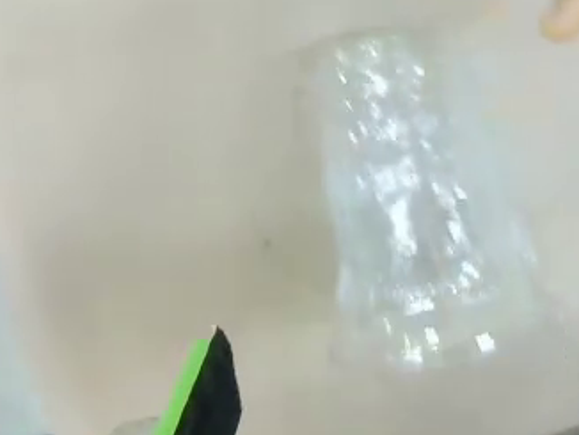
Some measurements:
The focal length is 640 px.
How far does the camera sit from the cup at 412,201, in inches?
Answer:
Around 10.8 inches
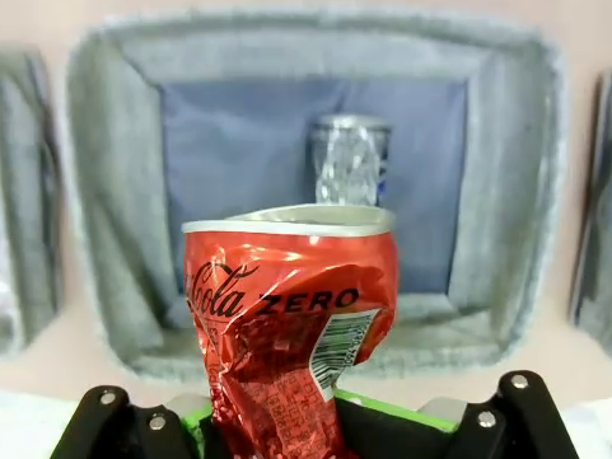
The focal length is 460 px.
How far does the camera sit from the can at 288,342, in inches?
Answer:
Around 4.0 inches
